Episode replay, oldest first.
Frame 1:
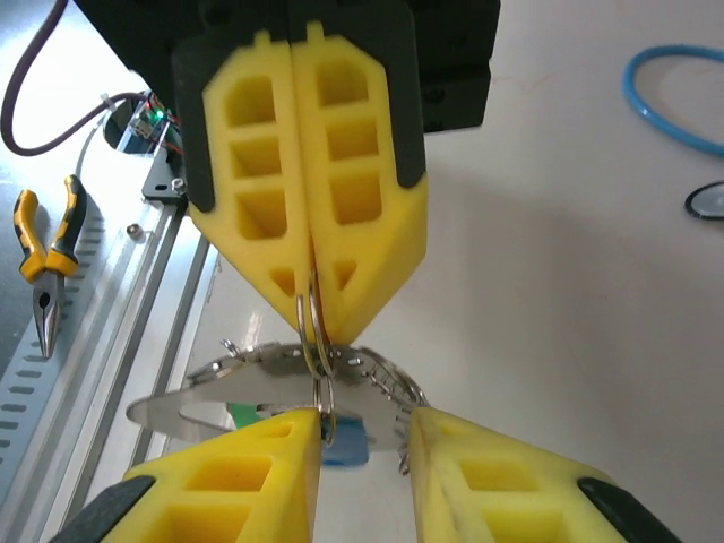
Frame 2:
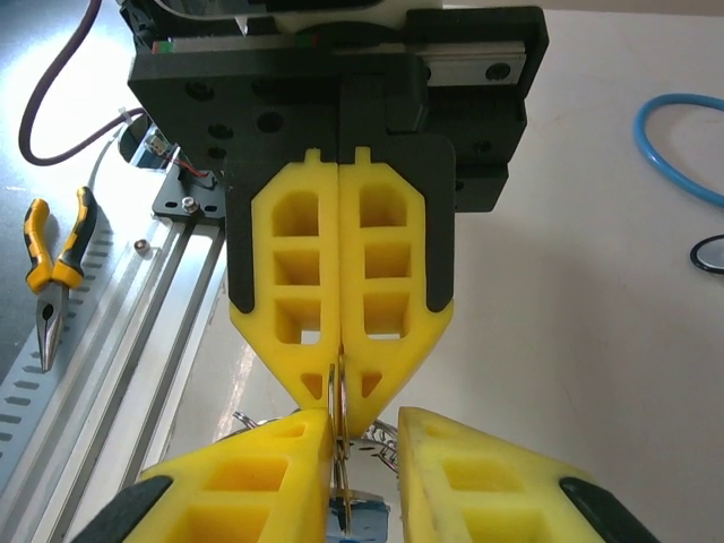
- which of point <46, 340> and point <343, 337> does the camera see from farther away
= point <46, 340>
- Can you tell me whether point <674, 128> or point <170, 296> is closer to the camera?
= point <170, 296>
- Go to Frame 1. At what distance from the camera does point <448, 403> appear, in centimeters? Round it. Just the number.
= 28
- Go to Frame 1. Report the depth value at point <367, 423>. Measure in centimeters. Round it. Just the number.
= 11
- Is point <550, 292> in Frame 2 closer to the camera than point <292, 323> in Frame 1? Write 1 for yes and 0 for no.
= 0
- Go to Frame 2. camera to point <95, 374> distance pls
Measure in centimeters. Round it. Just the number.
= 30
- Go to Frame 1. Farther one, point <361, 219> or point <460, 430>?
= point <361, 219>
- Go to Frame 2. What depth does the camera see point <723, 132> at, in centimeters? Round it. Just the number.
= 40
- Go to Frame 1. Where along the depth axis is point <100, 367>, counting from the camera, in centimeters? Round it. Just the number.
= 30
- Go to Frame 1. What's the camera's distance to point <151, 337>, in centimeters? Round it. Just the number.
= 31
